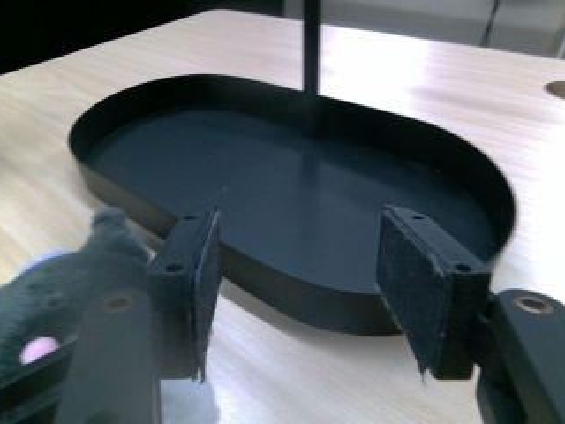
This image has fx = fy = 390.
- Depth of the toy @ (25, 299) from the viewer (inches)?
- about 5.0 inches
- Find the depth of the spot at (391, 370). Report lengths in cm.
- about 15.7 centimetres
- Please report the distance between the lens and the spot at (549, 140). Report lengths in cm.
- about 29.3 centimetres
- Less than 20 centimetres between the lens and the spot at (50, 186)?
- no
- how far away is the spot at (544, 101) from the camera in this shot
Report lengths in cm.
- about 34.1 centimetres
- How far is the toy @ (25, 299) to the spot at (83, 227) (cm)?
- about 10.8 centimetres
